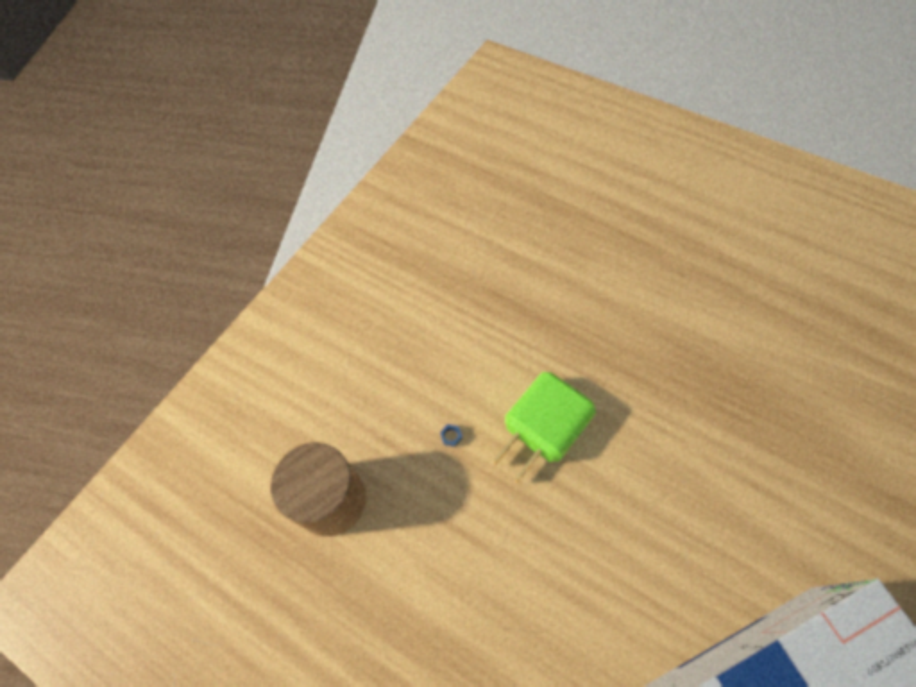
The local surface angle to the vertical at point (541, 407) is 90 degrees.
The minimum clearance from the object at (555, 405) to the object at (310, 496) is 0.061 meters.
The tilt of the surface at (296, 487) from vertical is 90 degrees.
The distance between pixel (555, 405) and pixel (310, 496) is 0.115 meters.
